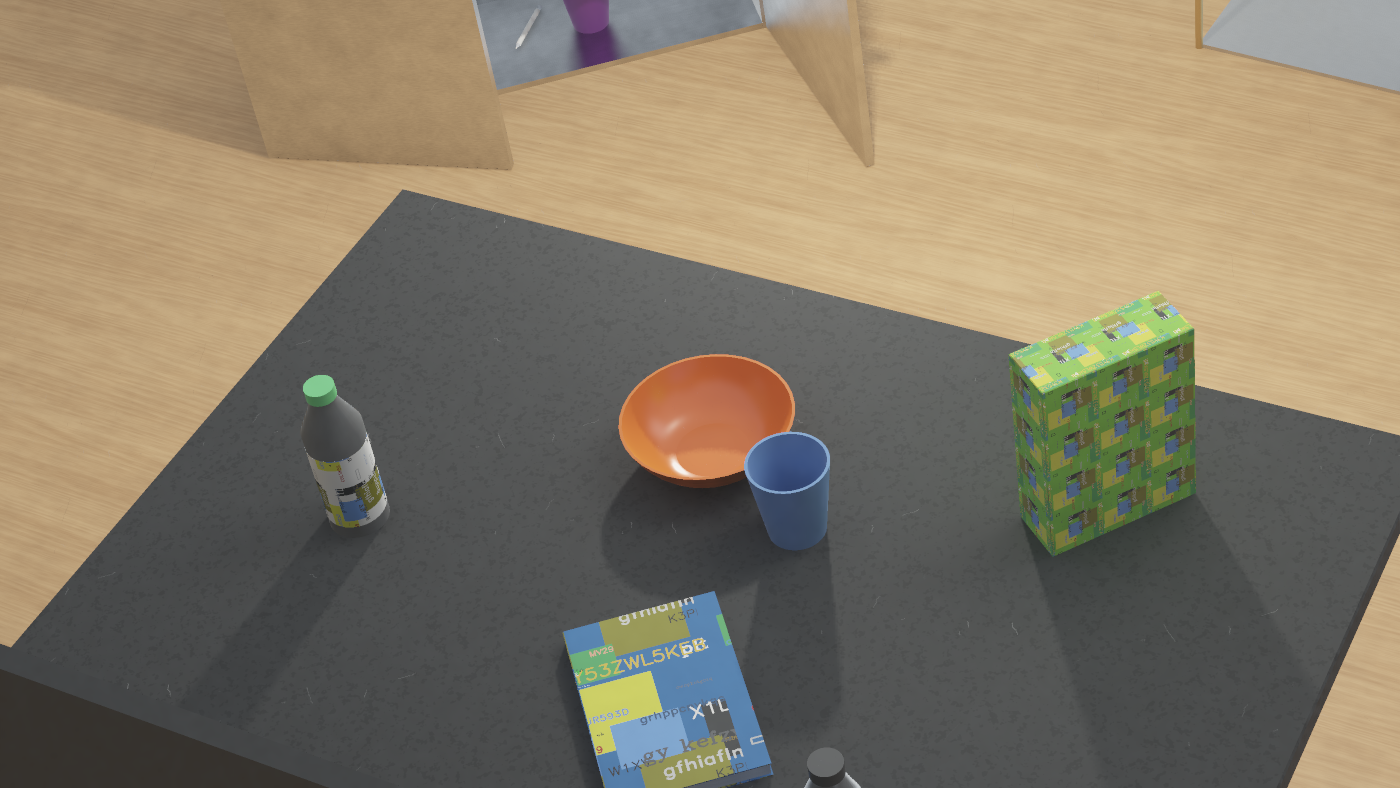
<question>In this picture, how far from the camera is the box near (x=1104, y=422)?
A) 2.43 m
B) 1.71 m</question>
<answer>A)</answer>
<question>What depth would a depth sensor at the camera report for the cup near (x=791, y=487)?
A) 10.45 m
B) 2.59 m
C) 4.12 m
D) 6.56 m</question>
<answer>B)</answer>
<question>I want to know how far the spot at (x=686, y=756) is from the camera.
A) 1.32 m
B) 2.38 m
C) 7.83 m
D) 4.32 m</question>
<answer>B)</answer>
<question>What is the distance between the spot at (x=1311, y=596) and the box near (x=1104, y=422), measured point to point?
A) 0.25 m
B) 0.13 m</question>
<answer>A)</answer>
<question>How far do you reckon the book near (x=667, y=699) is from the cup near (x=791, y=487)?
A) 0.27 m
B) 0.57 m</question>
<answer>A)</answer>
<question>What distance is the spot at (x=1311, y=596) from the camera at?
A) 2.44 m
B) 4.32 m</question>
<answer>A)</answer>
